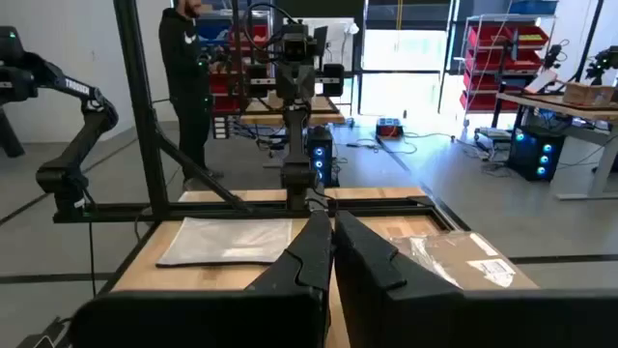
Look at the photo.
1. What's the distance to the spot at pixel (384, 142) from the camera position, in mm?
4182
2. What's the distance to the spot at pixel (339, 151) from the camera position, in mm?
3865
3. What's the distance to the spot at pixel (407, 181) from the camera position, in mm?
3066
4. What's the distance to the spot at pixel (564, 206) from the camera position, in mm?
2590
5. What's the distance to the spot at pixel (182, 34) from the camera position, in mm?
2338
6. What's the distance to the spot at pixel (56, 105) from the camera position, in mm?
3849
